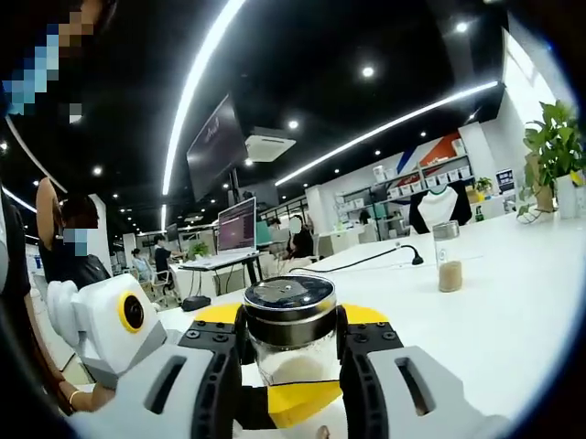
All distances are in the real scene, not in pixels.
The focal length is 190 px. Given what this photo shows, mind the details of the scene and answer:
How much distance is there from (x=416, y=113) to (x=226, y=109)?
362.5 cm

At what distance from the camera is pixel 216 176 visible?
882mm

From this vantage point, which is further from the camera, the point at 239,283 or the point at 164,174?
the point at 164,174

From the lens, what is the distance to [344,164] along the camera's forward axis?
5759 millimetres

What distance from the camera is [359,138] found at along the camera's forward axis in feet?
12.11

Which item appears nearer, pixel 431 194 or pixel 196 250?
pixel 431 194

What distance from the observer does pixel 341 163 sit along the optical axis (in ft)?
18.70

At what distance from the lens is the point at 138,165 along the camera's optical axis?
10.013ft

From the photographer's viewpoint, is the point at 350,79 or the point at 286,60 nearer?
the point at 286,60

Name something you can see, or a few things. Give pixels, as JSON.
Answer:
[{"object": "table", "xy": [513, 302]}]

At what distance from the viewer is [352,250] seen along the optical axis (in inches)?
42.41

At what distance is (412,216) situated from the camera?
1131 millimetres

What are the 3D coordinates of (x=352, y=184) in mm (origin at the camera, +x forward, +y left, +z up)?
(5818, -1924, 1103)

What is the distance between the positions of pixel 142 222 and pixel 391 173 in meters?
8.04

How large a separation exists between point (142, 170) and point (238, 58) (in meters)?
3.24

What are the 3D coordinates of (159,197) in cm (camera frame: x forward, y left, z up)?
(475.8, 388.4, 65.8)

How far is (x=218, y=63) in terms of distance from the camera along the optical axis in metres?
1.66

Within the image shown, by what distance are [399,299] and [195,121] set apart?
11.121 ft
